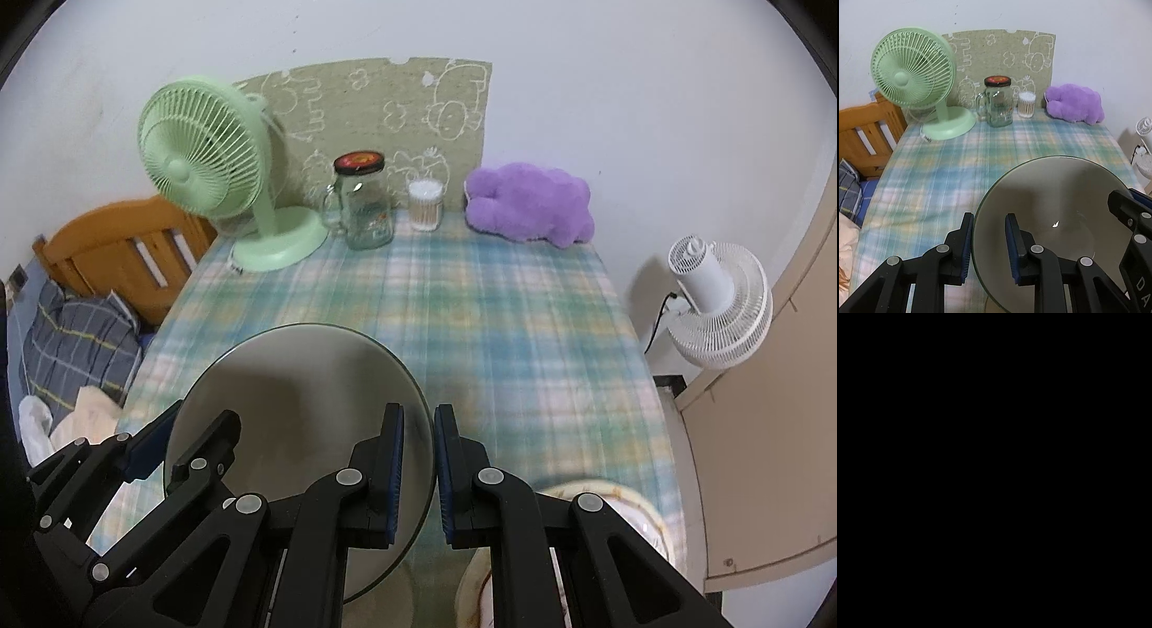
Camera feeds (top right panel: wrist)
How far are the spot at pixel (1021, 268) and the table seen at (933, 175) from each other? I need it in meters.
I get 0.33 m.
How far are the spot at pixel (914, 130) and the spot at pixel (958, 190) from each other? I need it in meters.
I get 0.30 m.
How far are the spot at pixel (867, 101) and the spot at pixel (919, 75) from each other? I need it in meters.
I get 0.43 m.
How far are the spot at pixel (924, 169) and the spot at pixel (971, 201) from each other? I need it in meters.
I get 0.15 m.
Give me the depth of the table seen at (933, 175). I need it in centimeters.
I'd estimate 36 cm.
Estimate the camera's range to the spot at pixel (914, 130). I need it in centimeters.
Close to 49 cm.
